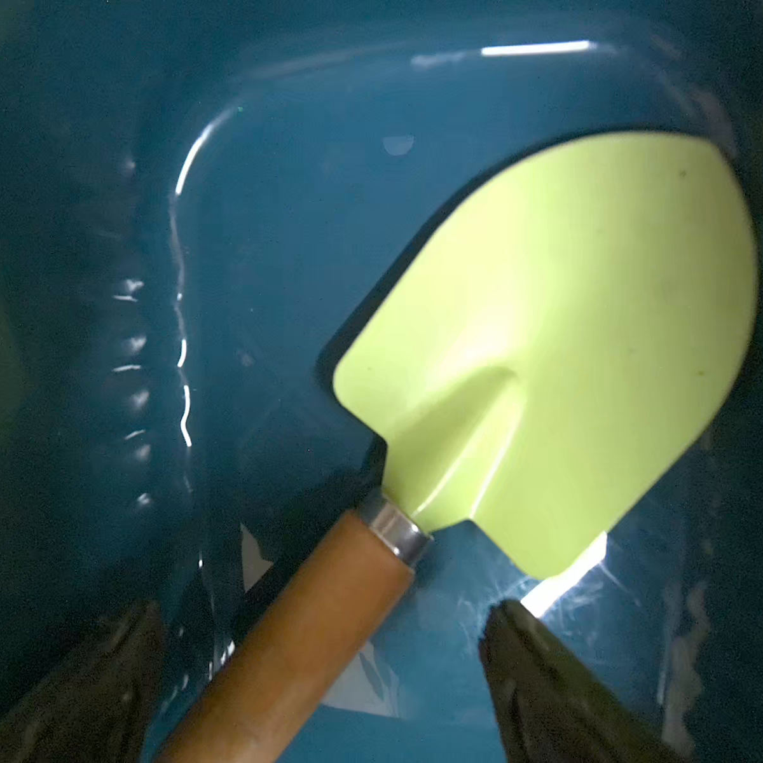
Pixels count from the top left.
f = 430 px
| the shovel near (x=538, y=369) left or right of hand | right |
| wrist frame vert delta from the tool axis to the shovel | up: 2 in |
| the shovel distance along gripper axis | 1 in |
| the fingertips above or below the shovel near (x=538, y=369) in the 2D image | below |
